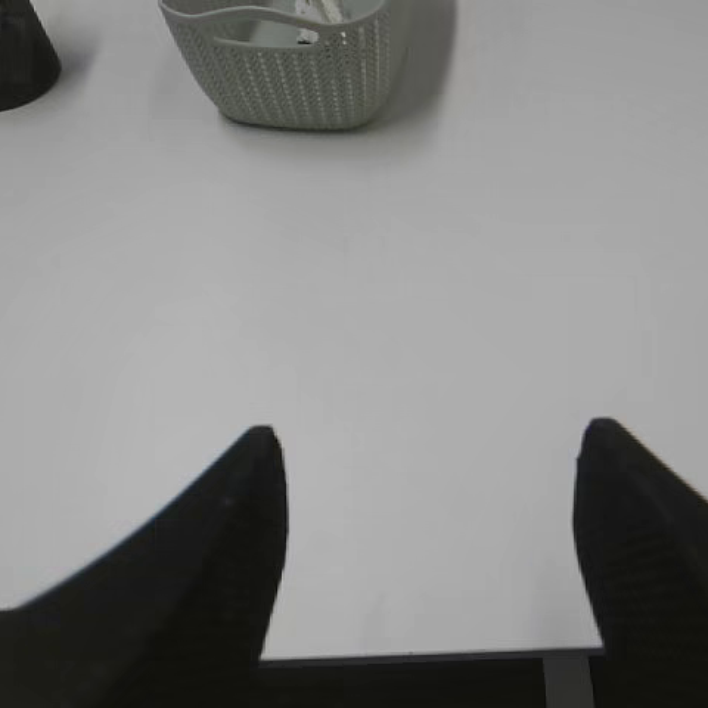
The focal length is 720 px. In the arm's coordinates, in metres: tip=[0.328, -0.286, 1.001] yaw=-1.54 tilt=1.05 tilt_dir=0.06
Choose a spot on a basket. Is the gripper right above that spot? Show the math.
Basket: pixel (292, 67)
Where the gripper would land: (453, 700)
Error right in the picture ≈ -0.086 m
Error up in the picture ≈ 0.339 m
Picture right, in the arm's axes = (cos(yaw), sin(yaw)) = (cos(-1.54), sin(-1.54)) = (0.031, -1.000)
Picture up, in the arm's axes = (-sin(yaw), cos(yaw)) = (1.000, 0.031)
Move = error right × picture right + error up × picture up = -0.086 × (0.031, -1.000) + 0.339 × (1.000, 0.031) = (0.336, 0.097) m
Target = tip + move = (0.328, -0.286) + (0.336, 0.097) = (0.664, -0.189) m
Distance to move = √(0.336² + 0.097²) = 0.350 m
Lined up (within 0.02 m)? 0.350 ≥ 0.02, so no
